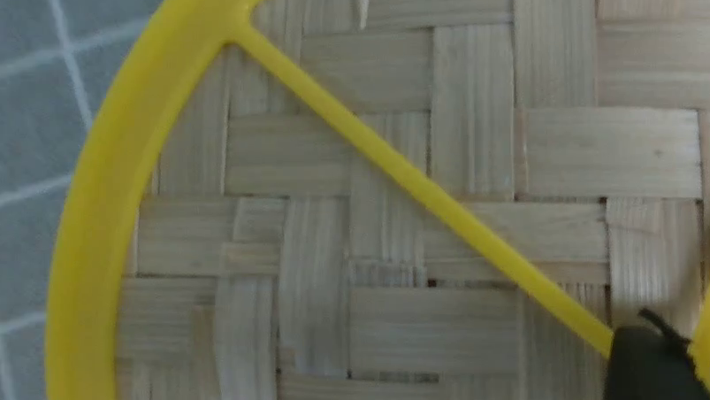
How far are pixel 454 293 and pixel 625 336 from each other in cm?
3.3

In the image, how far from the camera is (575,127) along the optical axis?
13.5 cm

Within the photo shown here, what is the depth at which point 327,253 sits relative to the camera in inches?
5.49

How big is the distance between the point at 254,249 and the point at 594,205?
0.06 m

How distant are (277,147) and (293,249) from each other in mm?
19

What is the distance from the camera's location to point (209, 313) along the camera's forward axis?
0.14m

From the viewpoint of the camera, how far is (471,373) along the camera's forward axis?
0.13 meters

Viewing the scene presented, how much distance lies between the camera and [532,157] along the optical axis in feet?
0.45

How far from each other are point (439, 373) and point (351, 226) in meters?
0.03

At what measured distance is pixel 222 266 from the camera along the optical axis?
142 mm

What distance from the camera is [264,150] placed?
145 mm

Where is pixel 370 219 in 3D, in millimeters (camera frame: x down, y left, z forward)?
(3, -3, 140)

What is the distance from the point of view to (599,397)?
128 millimetres

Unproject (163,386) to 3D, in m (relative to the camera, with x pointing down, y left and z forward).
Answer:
(0.032, 0.033, 0.142)

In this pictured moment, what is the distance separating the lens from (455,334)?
0.441ft

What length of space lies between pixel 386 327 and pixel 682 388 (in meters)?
0.05

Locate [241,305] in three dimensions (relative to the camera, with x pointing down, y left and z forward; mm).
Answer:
(18, 20, 140)
